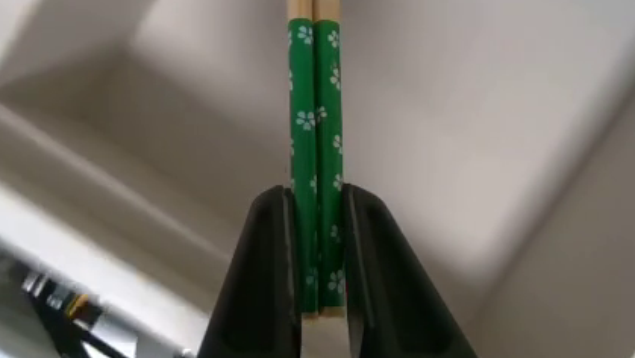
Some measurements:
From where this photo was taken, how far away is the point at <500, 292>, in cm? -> 36.3 centimeters
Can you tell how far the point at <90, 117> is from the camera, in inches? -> 13.3 inches
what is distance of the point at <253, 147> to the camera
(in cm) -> 35.0 centimeters
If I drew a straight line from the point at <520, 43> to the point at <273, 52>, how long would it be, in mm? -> 179 millimeters
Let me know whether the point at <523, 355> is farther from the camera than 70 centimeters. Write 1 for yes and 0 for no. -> 0
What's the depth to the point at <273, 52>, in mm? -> 349 millimeters
